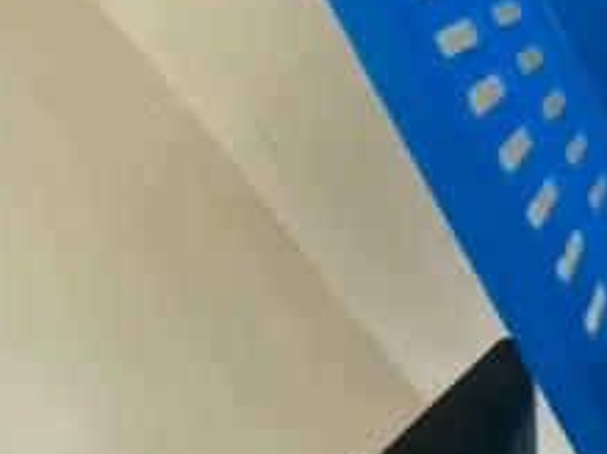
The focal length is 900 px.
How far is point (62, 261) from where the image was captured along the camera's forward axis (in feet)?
0.575

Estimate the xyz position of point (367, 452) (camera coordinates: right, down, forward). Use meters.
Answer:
(0.013, 0.043, 0.169)

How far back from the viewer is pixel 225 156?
0.524ft

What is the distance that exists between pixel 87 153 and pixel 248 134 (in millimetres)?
29

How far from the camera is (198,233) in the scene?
16.6 cm

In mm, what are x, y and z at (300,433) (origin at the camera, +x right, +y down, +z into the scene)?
(0, 39, 172)

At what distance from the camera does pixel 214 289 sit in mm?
168

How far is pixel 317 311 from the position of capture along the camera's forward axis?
163 mm

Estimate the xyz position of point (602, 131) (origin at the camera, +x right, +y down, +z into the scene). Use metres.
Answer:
(0.046, -0.015, 0.130)

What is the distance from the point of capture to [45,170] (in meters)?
0.171

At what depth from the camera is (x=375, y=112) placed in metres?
0.150

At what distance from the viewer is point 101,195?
16.9cm

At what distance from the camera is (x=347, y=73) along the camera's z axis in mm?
149
